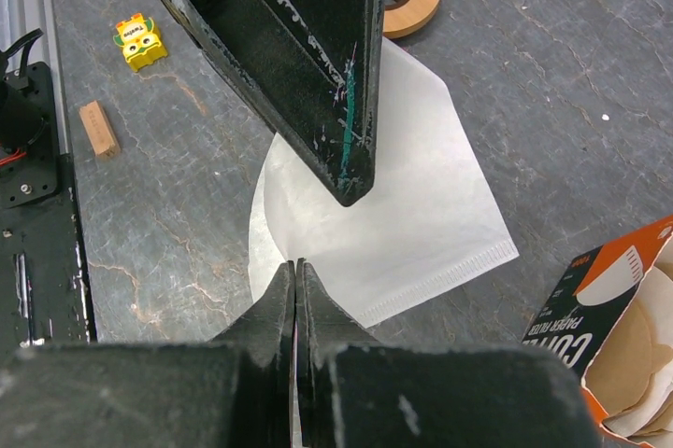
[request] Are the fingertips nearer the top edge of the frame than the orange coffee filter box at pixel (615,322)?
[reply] Yes
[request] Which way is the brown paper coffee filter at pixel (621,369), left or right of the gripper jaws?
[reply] Right
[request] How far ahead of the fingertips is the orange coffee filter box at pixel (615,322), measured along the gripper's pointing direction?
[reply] 1.8 centimetres
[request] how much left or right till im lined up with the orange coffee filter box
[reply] Right: 17.7 centimetres
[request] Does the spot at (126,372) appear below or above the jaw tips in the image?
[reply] Below
